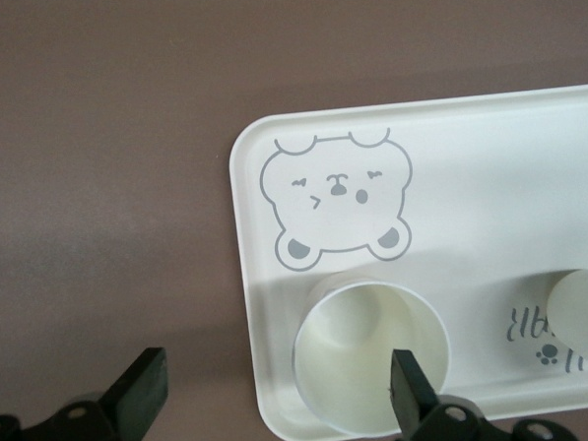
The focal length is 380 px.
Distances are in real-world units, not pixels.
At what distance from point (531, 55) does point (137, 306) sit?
0.323 meters

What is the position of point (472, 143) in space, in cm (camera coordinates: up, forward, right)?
(5.3, 26.0, 12.3)

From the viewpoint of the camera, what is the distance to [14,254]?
0.856 ft

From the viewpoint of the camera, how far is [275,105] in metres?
0.260

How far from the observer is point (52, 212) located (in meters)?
0.260

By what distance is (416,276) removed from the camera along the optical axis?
262 millimetres

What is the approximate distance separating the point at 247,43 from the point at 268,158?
7.9cm

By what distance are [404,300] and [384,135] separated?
111 millimetres

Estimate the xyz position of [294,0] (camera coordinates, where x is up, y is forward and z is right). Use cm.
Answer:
(14.9, 25.8, 0.0)

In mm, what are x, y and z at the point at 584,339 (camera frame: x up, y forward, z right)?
(-72, 226, 177)

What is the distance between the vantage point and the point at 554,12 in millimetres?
260

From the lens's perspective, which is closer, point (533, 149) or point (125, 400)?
point (125, 400)

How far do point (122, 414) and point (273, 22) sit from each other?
0.796 feet

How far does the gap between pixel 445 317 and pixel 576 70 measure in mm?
196

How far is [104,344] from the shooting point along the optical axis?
0.264 m

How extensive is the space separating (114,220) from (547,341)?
31.5 cm

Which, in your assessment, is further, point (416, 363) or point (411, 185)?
point (411, 185)

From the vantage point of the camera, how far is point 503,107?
0.849 ft

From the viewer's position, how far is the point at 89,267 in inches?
10.31

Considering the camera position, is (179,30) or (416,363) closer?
(416,363)

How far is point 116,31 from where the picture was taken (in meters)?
0.257
